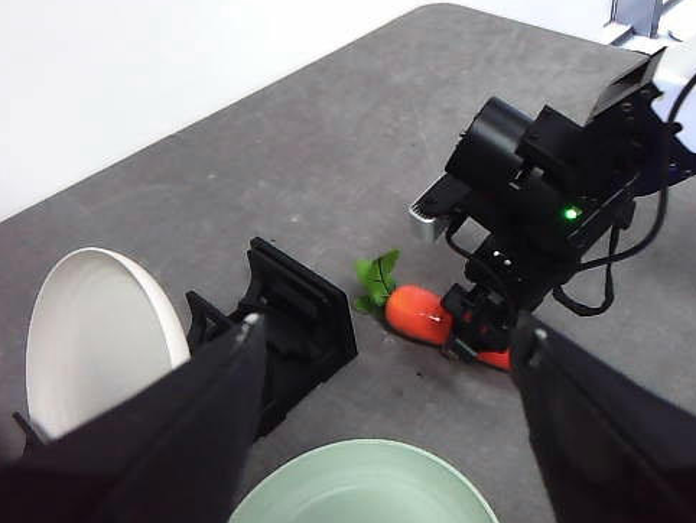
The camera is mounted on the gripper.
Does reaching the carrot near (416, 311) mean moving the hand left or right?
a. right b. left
a.
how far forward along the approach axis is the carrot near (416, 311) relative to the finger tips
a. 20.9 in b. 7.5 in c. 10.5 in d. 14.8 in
d.
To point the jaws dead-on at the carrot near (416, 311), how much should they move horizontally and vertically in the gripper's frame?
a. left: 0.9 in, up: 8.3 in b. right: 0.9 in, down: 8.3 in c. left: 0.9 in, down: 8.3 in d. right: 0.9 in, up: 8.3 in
b.
